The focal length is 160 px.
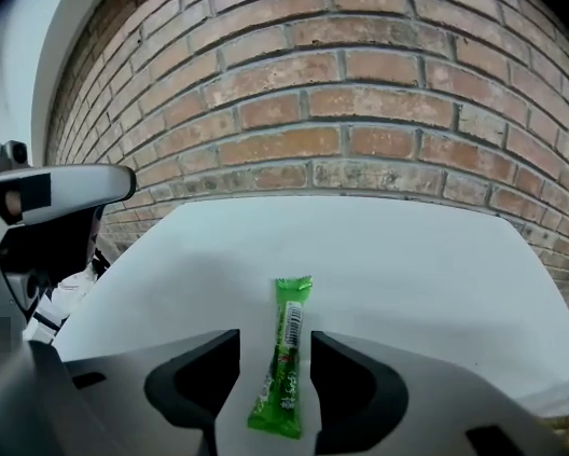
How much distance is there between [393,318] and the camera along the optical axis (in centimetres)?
11.1

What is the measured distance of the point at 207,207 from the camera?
35.4cm

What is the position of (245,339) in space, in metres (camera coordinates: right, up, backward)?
(-0.033, -0.092, -0.114)

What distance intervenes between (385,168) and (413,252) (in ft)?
0.519

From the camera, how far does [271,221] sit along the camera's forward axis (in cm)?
26.1

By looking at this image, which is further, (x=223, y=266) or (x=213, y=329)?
(x=223, y=266)

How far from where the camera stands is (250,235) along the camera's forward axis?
0.777 ft

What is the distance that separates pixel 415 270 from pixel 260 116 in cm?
31.8

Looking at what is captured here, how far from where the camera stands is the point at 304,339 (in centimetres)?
11.5

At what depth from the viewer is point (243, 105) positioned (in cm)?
25.4

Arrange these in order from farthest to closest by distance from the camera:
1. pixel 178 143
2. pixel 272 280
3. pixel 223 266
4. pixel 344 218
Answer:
pixel 178 143 > pixel 344 218 > pixel 223 266 > pixel 272 280

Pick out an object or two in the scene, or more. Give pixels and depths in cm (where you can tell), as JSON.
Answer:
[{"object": "table", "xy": [420, 259], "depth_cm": 15.8}, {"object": "green sachet", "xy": [285, 361]}]

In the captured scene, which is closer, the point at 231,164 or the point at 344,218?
the point at 344,218

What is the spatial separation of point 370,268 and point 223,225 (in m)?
0.232

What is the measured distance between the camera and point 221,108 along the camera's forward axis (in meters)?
0.263

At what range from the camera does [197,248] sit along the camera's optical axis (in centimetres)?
22.8

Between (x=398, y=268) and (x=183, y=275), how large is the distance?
257 millimetres

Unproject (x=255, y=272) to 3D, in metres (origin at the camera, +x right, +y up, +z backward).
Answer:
(-0.032, -0.049, -0.176)
